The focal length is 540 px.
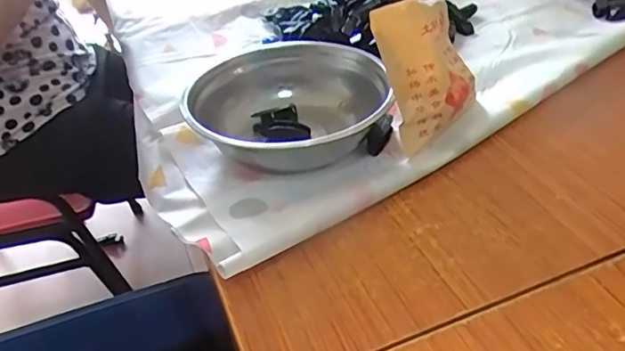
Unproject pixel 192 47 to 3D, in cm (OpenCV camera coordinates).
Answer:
(-15.8, -16.8, 70.6)

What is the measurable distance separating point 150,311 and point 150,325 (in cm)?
2.4

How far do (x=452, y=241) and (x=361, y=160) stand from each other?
0.411ft

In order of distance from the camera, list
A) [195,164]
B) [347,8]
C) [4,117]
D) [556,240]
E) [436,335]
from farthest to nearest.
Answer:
[4,117] → [347,8] → [195,164] → [556,240] → [436,335]

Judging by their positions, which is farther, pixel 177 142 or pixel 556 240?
pixel 177 142

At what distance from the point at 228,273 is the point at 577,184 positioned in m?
0.320

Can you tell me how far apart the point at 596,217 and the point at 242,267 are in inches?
11.74

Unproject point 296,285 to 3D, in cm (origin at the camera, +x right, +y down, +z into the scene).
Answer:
(-1.2, 8.5, 41.2)

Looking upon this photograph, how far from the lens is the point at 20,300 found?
0.935m

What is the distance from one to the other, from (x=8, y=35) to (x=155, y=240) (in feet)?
1.968

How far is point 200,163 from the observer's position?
53.4cm

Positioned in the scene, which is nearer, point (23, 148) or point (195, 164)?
point (195, 164)

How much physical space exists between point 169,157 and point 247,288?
0.619 ft

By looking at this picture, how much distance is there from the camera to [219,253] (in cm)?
40.4

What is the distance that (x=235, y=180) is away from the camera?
500 mm

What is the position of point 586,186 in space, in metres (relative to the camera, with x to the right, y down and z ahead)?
(0.246, 0.010, 0.482)

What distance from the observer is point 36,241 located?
2.890ft

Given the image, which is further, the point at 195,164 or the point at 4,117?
the point at 4,117

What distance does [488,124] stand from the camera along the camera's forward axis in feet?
1.789

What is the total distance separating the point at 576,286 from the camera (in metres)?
0.397

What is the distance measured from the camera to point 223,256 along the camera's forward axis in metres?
0.404

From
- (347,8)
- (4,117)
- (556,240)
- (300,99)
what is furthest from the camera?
(4,117)

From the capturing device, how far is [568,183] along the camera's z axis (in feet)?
1.585
